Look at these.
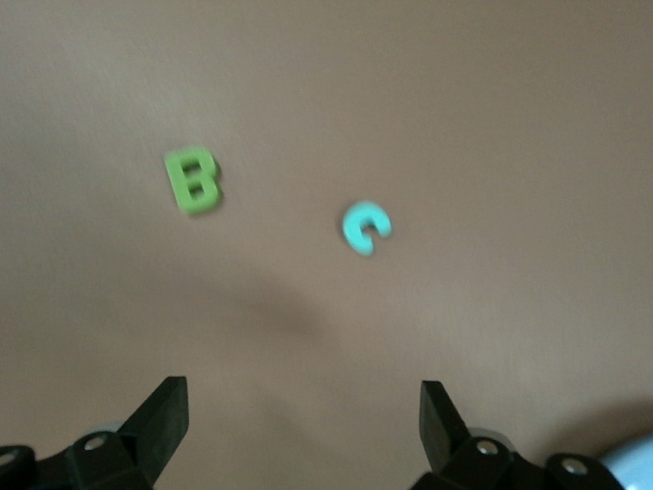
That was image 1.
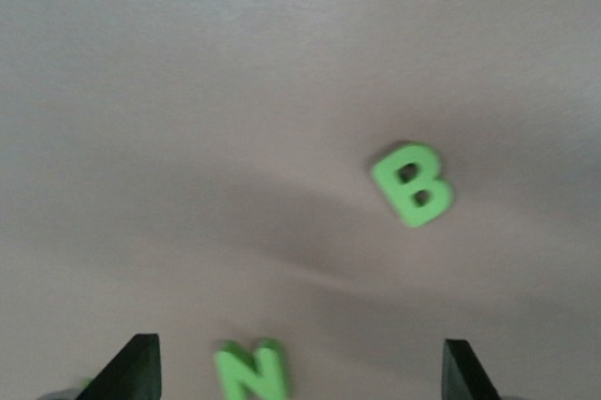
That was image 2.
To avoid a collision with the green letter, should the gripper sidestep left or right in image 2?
left

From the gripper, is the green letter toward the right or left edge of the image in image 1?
left

